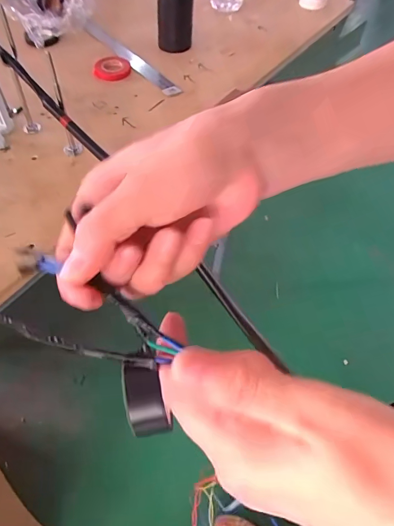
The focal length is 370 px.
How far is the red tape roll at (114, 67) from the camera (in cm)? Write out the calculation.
Edge pixels: (93, 69), (131, 69)
Physical span ≈ 6.5 cm
Apparent span = 131 - 93 = 38 px
Depth = focal length × physical span / apparent span = 370 × 6.5 / 38 = 63.3 cm
